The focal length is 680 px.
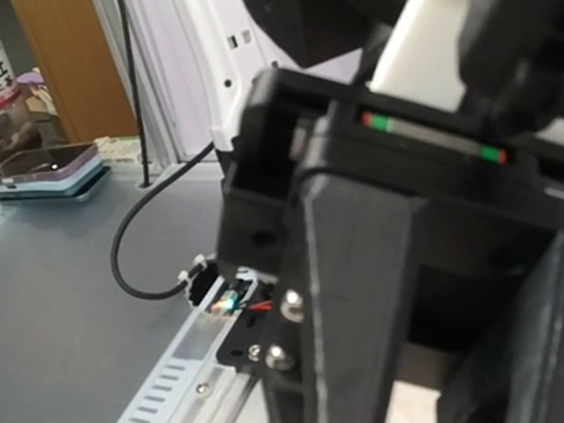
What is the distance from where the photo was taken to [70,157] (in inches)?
31.00

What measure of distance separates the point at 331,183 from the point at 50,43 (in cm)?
161.4

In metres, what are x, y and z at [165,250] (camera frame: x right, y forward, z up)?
(-0.112, 0.654, -0.038)

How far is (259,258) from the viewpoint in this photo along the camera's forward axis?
6.31 inches

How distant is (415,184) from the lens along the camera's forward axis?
0.13m

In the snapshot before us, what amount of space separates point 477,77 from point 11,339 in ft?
1.88

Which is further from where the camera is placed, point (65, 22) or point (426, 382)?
point (65, 22)

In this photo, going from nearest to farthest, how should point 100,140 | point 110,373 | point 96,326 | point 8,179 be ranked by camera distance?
1. point 110,373
2. point 96,326
3. point 8,179
4. point 100,140

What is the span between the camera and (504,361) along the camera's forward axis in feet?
0.43

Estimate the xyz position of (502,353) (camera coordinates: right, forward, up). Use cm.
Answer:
(4.5, 13.4, -2.8)

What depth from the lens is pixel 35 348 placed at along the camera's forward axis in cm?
56.7

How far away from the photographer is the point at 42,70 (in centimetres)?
162.7

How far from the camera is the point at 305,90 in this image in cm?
14.3

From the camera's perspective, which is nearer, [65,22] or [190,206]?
[190,206]

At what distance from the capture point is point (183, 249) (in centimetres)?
65.0

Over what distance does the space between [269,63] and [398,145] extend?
0.32m

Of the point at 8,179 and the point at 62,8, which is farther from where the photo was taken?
the point at 62,8

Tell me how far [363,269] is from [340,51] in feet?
0.46

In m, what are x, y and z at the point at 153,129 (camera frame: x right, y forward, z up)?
(-0.149, 0.787, 0.096)

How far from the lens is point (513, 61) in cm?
9.6

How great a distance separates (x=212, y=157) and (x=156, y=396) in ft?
1.15

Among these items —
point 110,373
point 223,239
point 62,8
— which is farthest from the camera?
point 62,8

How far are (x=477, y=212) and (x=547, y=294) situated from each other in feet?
0.07
